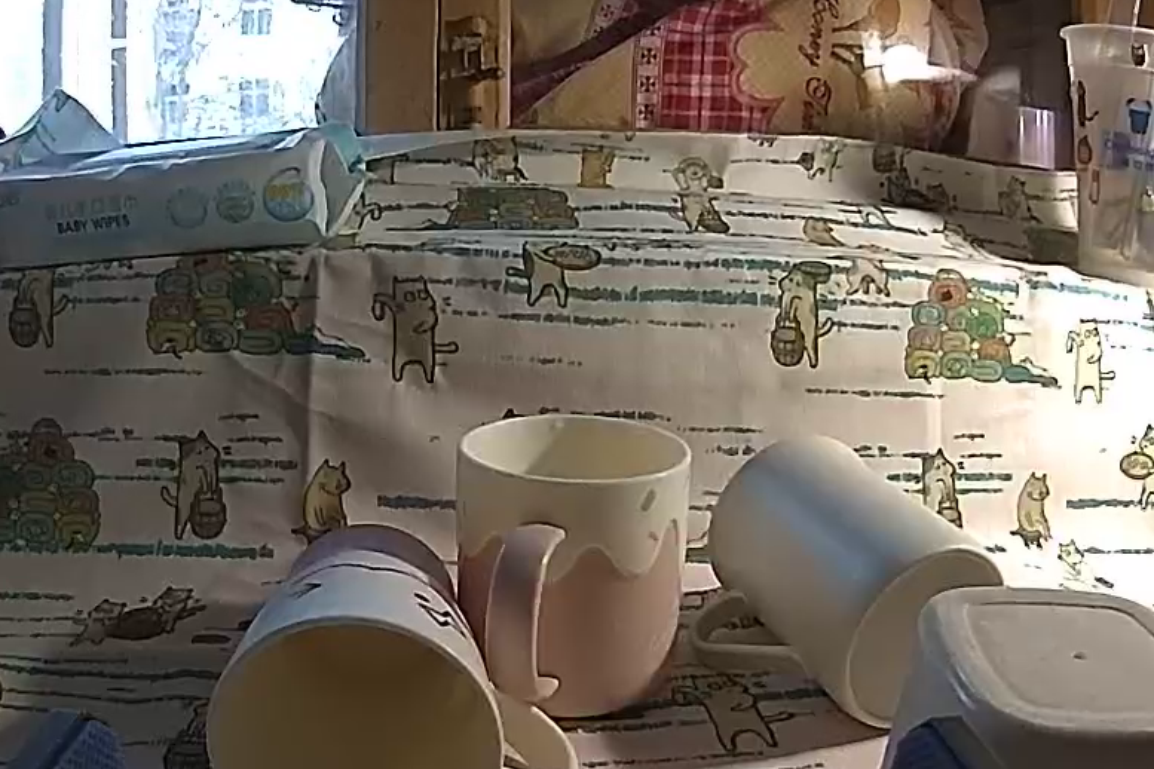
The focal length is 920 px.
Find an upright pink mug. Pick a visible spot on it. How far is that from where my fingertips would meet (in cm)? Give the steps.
Where the fingertips would meet: pixel (500, 693), depth ≈ 13.1 cm
Upright pink mug: pixel (572, 585), depth ≈ 29.0 cm
Ahead = object depth - fingertip depth = 29.0 - 13.1 = 15.9 cm
Right of the fingertips ≈ 2.3 cm
Down from the fingertips ≈ 0.7 cm
Straight-line distance = sqrt(ahead^2 + right^2 + down^2) = sqrt(15.9^2 + 2.3^2 + 0.7^2) = 16.1 cm
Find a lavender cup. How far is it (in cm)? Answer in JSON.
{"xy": [357, 719], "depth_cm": 22.9}
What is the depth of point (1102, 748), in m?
0.125
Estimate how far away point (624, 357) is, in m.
0.443
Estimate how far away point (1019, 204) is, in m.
0.587
